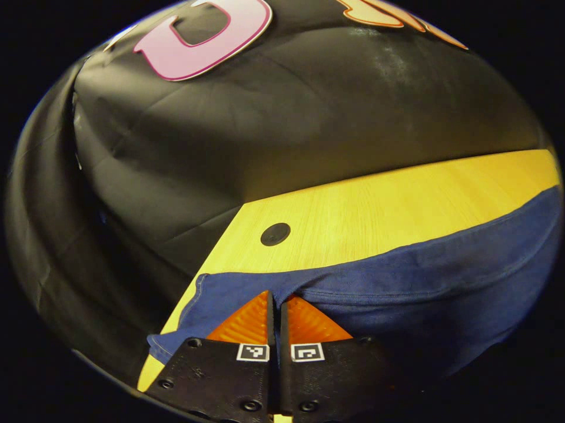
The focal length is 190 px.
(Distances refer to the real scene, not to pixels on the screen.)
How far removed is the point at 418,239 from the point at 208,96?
1.301 feet

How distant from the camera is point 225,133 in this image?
0.302 metres

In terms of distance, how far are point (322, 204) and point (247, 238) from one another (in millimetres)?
149

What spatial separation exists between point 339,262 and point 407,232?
9.8 centimetres

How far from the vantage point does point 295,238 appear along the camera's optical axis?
0.278m

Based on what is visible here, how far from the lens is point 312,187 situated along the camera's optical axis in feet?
1.257

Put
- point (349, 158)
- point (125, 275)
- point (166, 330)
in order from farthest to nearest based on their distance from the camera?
point (125, 275) → point (349, 158) → point (166, 330)

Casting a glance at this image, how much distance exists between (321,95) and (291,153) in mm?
130

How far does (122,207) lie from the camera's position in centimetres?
41.7

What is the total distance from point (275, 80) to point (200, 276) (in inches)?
14.45

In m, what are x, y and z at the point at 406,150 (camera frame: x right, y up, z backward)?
(0.220, 0.125, -0.264)

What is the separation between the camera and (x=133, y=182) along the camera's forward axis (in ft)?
1.257

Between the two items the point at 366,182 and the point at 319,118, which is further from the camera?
the point at 366,182

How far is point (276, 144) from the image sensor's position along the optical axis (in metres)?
0.310

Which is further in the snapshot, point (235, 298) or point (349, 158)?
point (349, 158)

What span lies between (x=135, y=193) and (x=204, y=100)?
34.6 cm

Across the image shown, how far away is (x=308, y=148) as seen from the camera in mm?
309

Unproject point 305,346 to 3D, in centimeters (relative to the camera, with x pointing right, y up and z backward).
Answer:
(1.1, -7.4, -6.9)

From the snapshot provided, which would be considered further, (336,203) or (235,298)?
(336,203)

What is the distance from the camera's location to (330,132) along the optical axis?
277 mm

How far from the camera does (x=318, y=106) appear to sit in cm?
24.6

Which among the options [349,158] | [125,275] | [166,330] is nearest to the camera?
[166,330]

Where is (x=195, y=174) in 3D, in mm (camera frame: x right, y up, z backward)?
(-191, 92, -375)
